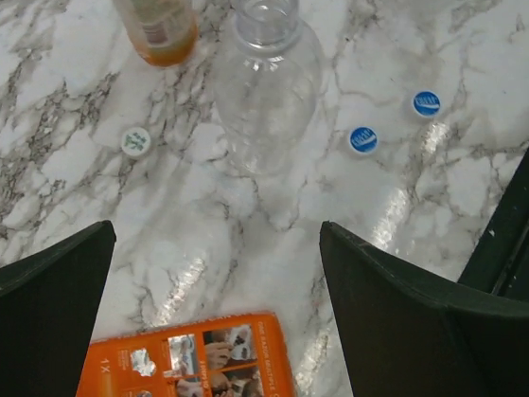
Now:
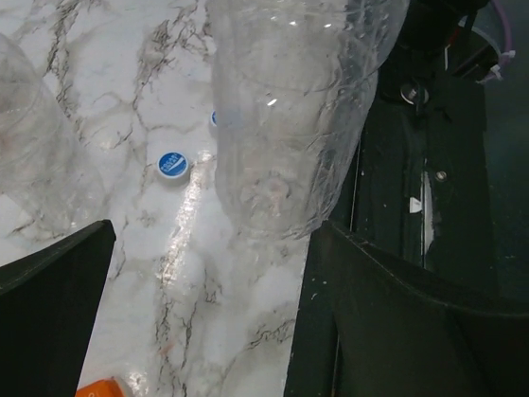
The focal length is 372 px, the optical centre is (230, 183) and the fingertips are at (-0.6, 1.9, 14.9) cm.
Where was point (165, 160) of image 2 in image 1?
[357, 134]
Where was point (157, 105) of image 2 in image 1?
[357, 68]
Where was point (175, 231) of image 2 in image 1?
[349, 203]
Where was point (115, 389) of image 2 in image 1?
[278, 324]
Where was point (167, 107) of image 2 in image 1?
[366, 72]
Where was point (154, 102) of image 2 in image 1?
[354, 64]
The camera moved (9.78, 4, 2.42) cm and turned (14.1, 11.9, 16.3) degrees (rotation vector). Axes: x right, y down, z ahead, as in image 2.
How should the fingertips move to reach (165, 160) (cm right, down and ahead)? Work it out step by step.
In image 1: (357, 134)
Lens distortion: small
Corrected for the turn = (357, 134) rotated by (-14.1, -11.9, -16.3) degrees = (270, 204)
Shift in x = 270 - 165 = 105 px
Pixels from centre = 270 - 230 = 40 px
Depth = (focal length * move right - pixels from centre * move ahead) / shift = (372 * 9.78 - 40 * 2.42) / 105 = (3638.16 - 96.8) / 105 = 3541.36 / 105 = 33.7 cm
Right of the camera = (x - centre x) * depth / focal length = (165 - 230) * 33.7 / 372 = -5.9 cm
Down from the camera = (y - centre y) * depth / focal length = (160 - 183) * 33.7 / 372 = -2.1 cm
From the fingertips = (right, down, depth) - fingertips = (-5.9, -2.1, 33.7) - (-0.6, 1.9, 14.9) = (-5.3, -4.0, 18.8) cm
Would closing now pinch that exact spot? no
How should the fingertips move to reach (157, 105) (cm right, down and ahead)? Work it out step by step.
In image 1: (357, 68)
Lens distortion: small
Corrected for the turn = (357, 68) rotated by (-14.1, -11.9, -16.3) degrees = (251, 147)
Shift in x = 251 - 157 = 94 px
Pixels from centre = 251 - 230 = 21 px
Depth = (focal length * move right - pixels from centre * move ahead) / shift = (372 * 9.78 - 21 * 2.42) / 94 = (3638.16 - 50.82) / 94 = 3587.34 / 94 = 38.2 cm
Right of the camera = (x - centre x) * depth / focal length = (157 - 230) * 38.2 / 372 = -7.5 cm
Down from the camera = (y - centre y) * depth / focal length = (105 - 183) * 38.2 / 372 = -8.0 cm
From the fingertips = (right, down, depth) - fingertips = (-7.5, -8.0, 38.2) - (-0.6, 1.9, 14.9) = (-6.9, -9.9, 23.3) cm
Would closing now pinch that exact spot? no
